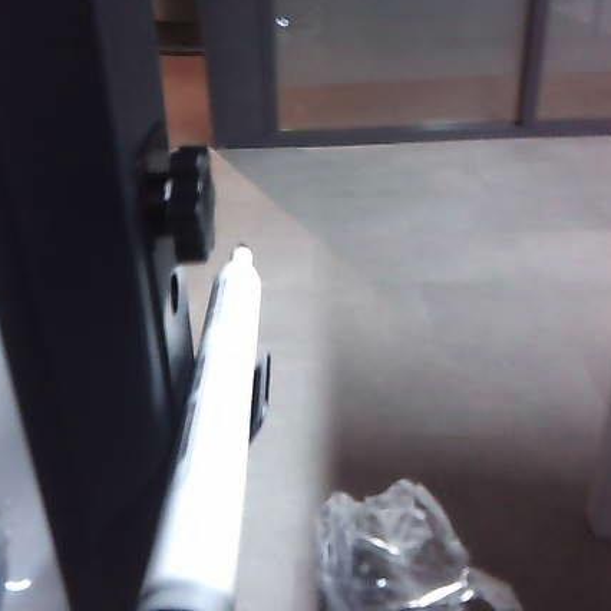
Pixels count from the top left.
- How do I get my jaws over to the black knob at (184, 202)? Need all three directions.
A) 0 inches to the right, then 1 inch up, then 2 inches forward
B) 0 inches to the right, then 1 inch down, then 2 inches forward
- A
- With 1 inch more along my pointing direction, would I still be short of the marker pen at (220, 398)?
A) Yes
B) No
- A
